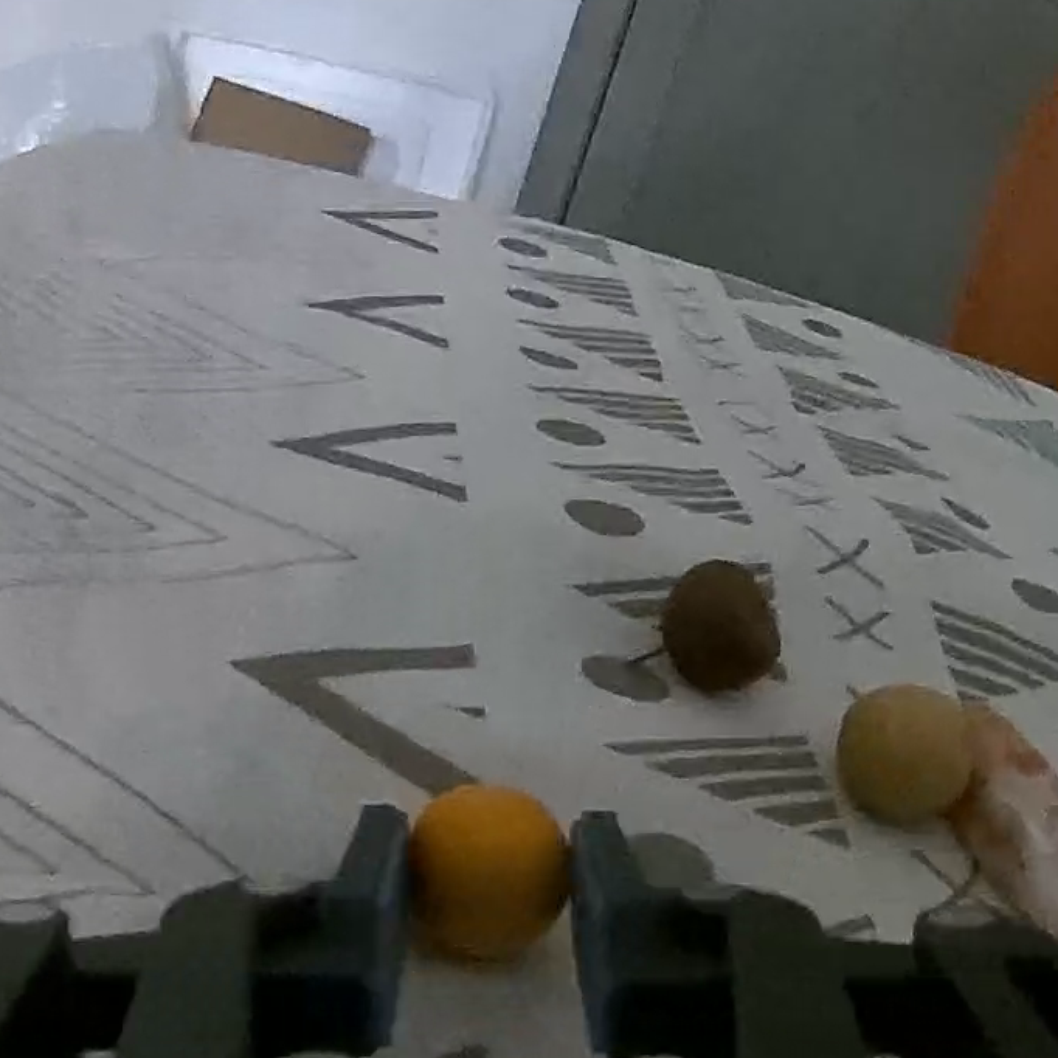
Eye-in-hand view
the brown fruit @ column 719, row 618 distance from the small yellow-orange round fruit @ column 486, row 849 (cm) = 11
